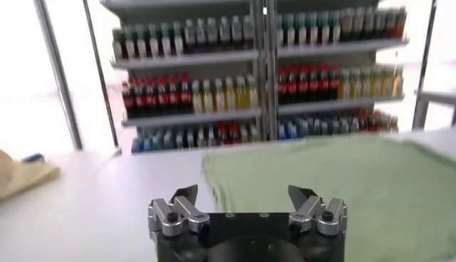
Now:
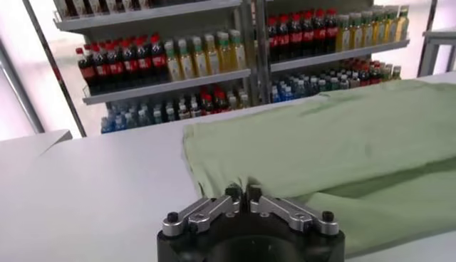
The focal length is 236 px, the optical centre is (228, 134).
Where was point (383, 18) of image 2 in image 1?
[380, 76]
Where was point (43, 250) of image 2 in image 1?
[119, 213]
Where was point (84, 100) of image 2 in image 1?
[122, 123]
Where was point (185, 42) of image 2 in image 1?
[209, 83]
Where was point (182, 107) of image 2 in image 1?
[201, 136]
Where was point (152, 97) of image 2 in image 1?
[177, 125]
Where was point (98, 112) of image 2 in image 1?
[130, 135]
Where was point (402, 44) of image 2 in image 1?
[398, 98]
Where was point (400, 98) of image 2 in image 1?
[357, 147]
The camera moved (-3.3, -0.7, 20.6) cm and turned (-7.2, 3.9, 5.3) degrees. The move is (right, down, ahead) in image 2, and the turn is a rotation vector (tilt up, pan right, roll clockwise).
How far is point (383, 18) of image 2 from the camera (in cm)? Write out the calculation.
Match in image 1: (380, 76)
Lens distortion: small
Corrected for the turn = (380, 76) rotated by (7.2, -3.9, -5.3) degrees = (357, 33)
Disparity in x = 357 − 383 = -26 px
Pixels from centre = 357 − 228 = 129 px
Depth = (focal length × move right − pixels from centre × move ahead) / disparity = (236 × (-3.3) − 129 × 20.6) / (-26) = (-778.8 − 2657.4) / (-26) = -3436.2 / (-26) = 132.2 cm
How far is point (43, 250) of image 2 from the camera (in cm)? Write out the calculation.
Match in image 1: (119, 213)
Lens distortion: small
Corrected for the turn = (119, 213) rotated by (7.2, -3.9, -5.3) degrees = (110, 194)
Disparity in x = 110 − 43 = 67 px
Pixels from centre = 110 − 228 = -118 px
Depth = (focal length × move right − pixels from centre × move ahead) / disparity = (236 × (-3.3) − (-118) × 20.6) / 67 = (-778.8 − (-2430.8)) / 67 = 1652 / 67 = 24.7 cm
